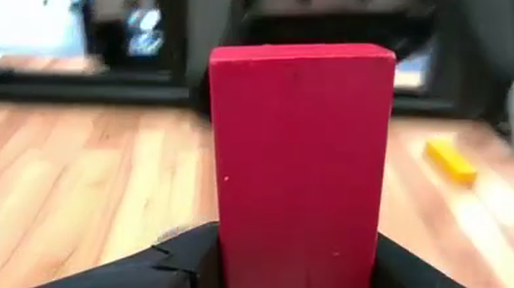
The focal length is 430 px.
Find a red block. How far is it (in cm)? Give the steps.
Location: (300, 96)
Opposite edges: (219, 196), (379, 193)
Size in pixels = √((379 - 219)² + (196 - 193)²) = 160 px
Actual size ≈ 3.0 cm
Distance = focal length · actual size / size in pixels = 430 · 3.0 / 160 = 8.1 cm
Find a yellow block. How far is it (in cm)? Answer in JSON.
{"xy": [441, 149], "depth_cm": 51.5}
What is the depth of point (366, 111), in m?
0.07
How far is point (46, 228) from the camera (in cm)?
37.5
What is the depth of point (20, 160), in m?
0.46
